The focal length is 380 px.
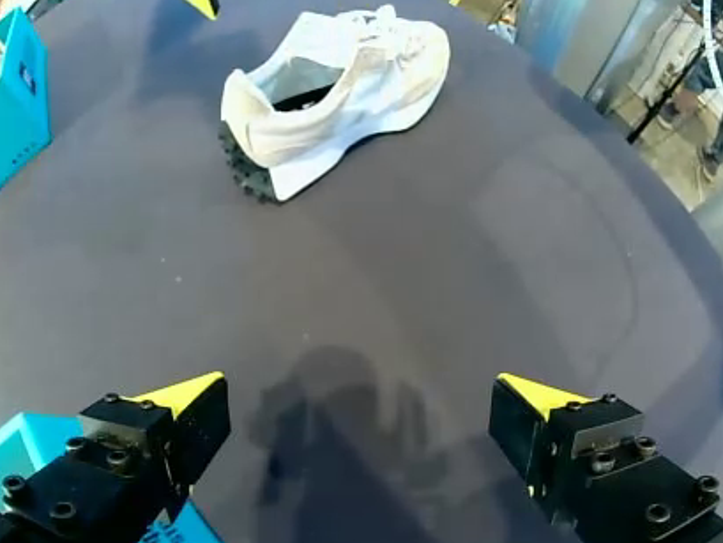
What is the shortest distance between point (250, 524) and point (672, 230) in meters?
0.551

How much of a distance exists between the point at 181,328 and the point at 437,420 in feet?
0.747

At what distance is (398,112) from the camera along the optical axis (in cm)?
35.9

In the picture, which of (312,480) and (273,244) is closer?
(312,480)

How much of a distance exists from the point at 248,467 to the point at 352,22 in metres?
0.404

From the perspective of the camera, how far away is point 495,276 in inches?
12.72

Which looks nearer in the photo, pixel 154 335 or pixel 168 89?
pixel 154 335

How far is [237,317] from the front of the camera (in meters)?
0.303

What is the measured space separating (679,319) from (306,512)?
42.8 centimetres

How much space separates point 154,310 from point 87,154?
9.71 inches

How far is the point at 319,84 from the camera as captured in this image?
0.341m

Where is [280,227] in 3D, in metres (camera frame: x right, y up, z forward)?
(-0.074, 0.040, 0.334)

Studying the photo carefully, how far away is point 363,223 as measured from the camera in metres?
0.338

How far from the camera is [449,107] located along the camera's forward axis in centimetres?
39.4

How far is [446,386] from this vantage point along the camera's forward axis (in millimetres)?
290

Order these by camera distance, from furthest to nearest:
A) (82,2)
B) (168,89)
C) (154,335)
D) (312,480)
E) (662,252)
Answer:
(82,2), (168,89), (662,252), (154,335), (312,480)

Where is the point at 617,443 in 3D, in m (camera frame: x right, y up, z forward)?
(0.060, -0.043, 0.067)

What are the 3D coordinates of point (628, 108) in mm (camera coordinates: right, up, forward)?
(1411, 817, 1457)

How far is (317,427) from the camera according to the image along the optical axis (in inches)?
10.84

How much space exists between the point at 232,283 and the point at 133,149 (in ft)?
0.732

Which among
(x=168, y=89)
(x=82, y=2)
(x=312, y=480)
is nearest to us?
(x=312, y=480)

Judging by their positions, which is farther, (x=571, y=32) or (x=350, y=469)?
(x=571, y=32)

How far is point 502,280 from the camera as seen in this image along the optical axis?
0.322 m
